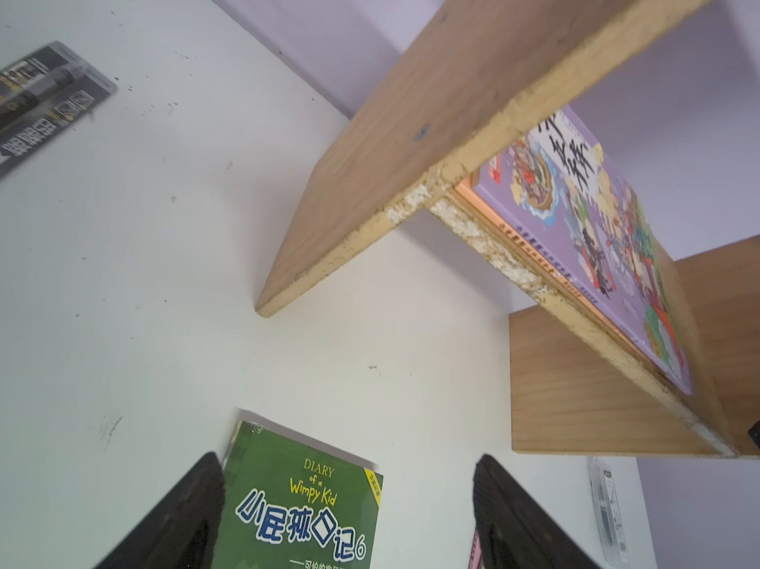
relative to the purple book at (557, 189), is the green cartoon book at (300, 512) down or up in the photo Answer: down
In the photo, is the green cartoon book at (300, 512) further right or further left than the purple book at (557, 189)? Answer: left
